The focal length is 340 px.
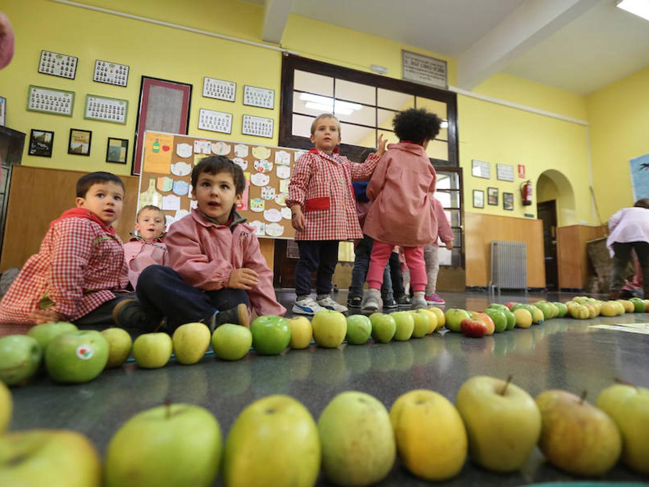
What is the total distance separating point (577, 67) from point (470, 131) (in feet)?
8.53

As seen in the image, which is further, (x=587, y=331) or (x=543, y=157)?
(x=543, y=157)

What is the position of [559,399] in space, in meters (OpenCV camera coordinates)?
(0.39, 0.26, 0.59)

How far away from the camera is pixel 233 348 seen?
1.10 metres

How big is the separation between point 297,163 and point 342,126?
14.1ft

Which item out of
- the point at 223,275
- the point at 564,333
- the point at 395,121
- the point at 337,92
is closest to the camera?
the point at 223,275

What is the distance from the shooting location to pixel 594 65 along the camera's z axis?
7086 mm

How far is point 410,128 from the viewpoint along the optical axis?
2.72 metres

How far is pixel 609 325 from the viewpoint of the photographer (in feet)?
7.09

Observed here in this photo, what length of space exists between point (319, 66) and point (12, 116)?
4.43 metres

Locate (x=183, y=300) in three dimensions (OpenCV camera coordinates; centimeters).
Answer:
(-59, 24, 141)

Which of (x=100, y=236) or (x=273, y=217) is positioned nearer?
(x=100, y=236)

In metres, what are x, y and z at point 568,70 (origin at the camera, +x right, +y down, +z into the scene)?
(5.00, -3.56, 7.27)

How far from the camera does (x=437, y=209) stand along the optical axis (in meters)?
3.48

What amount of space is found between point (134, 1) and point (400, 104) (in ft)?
15.1

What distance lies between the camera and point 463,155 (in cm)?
689

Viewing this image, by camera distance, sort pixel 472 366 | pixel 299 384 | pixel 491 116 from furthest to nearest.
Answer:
pixel 491 116, pixel 472 366, pixel 299 384

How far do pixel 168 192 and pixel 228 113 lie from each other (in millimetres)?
1658

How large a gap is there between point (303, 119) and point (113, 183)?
4.31m

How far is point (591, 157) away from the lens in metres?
8.18

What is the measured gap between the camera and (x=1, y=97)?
4122 mm

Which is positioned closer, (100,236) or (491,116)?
(100,236)

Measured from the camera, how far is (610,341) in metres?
1.64
